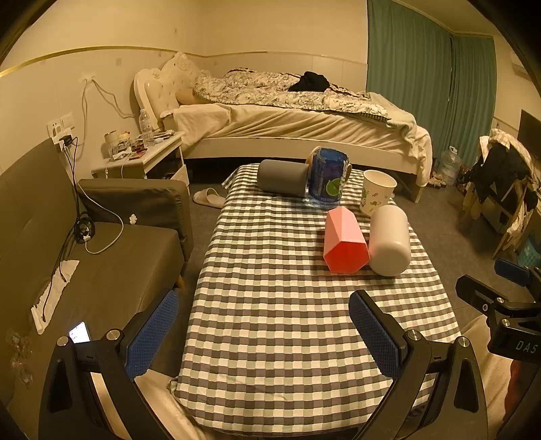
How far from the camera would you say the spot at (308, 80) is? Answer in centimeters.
144.9 centimeters

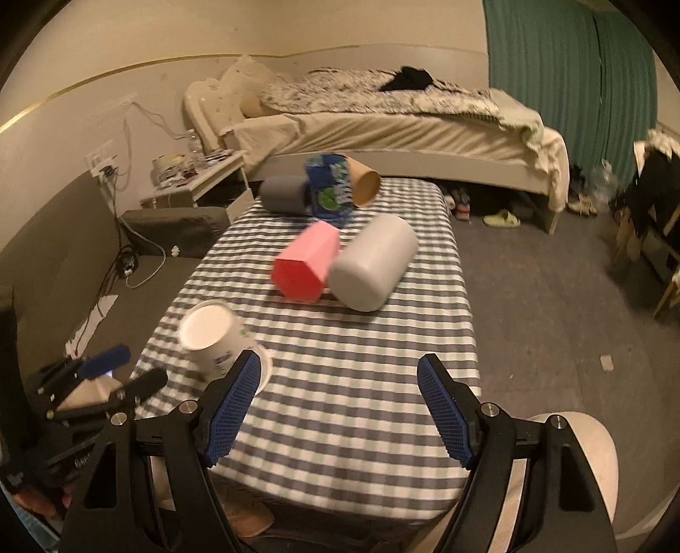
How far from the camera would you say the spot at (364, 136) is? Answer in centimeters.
112.5 centimeters

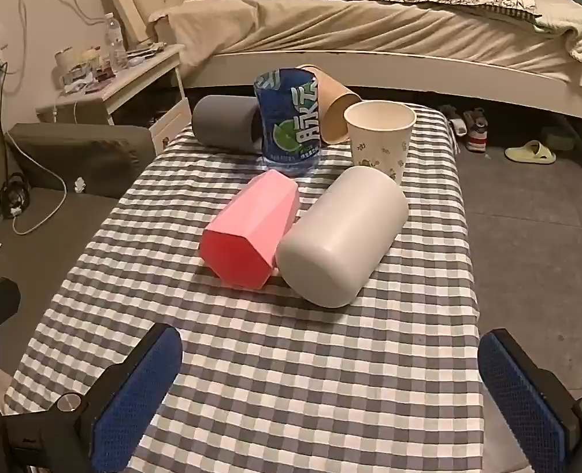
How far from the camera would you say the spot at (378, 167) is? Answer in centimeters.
33.8 centimeters

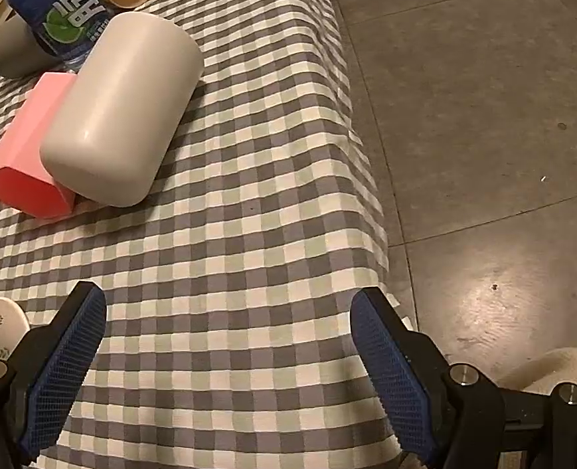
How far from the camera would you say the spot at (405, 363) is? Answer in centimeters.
8.7 centimeters

